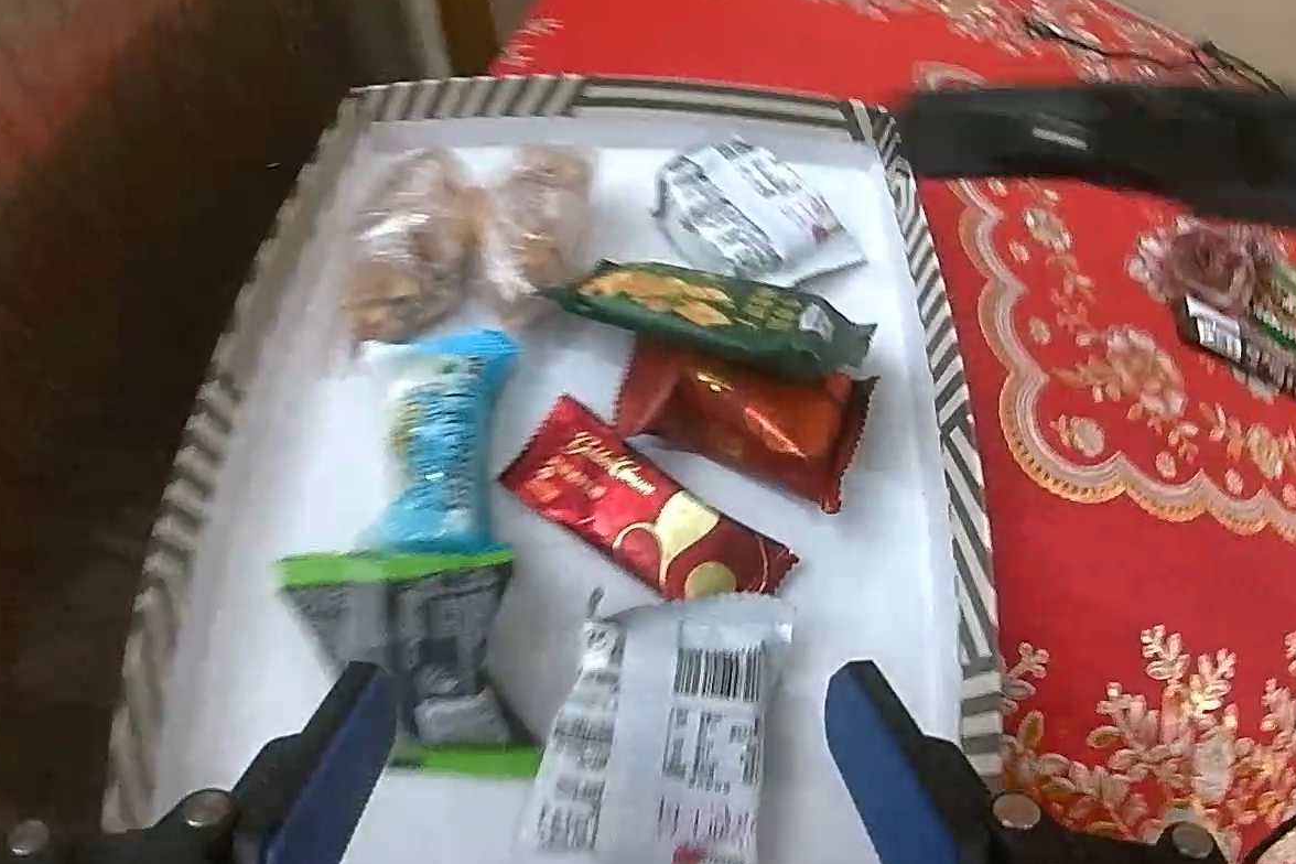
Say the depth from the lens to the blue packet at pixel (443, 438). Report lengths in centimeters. 17.6
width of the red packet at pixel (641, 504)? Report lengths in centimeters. 2.9
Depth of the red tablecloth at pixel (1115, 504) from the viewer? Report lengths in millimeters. 194
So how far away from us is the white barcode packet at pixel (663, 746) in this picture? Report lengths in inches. 6.0
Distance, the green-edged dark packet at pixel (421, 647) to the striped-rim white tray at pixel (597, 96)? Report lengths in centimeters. 21.6
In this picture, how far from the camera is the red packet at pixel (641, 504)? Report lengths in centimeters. 18.5
